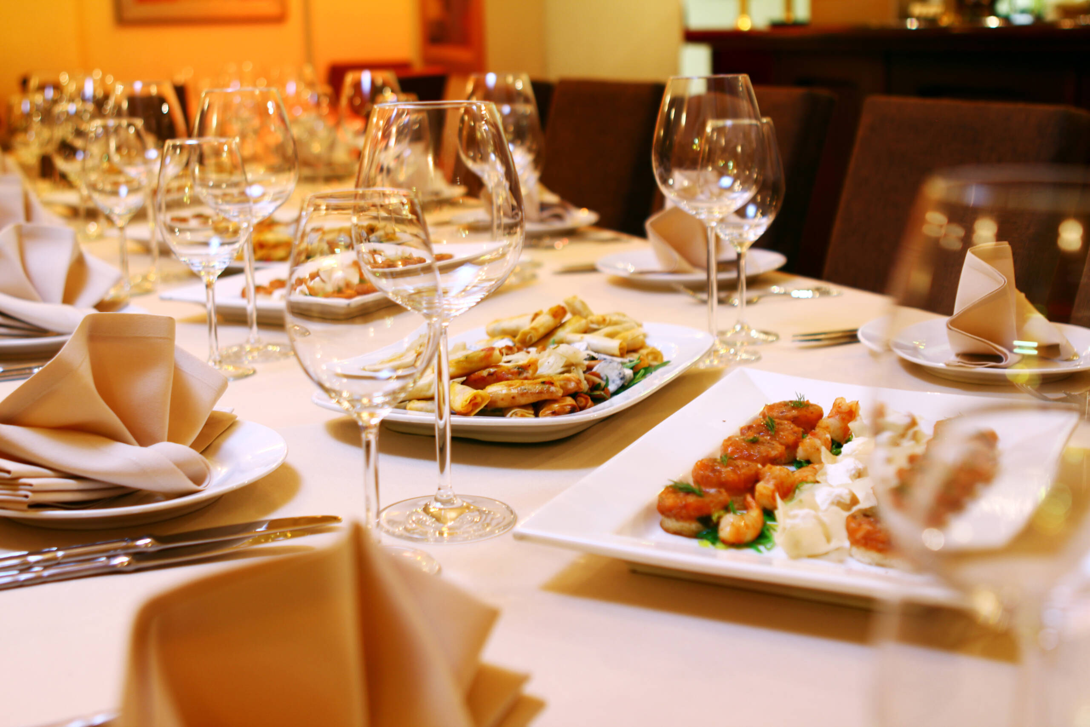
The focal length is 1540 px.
How far is the appetizer platter at pixel x=793, y=492 to point x=117, y=596 in centimeters? A rough figure will do. Don't use digits.

thirty-five centimetres

What's the range from the camera to the appetizer platter at pixel x=793, y=492 in centimeters? A rough figure will do. Don't use digits.

eighty-one centimetres

I need to know if the tall stemmed glass at pixel x=471, y=271 is closer than 200 centimetres to the camera.

yes

What is the distance between the camera and point x=117, y=596 in centimeters? A rough figure will do. Don't use digits.

seventy-six centimetres

Give the depth of point x=62, y=457 relative to the camera. I need it in centimeters. A rough figure will do. Don't use digits.

eighty-three centimetres

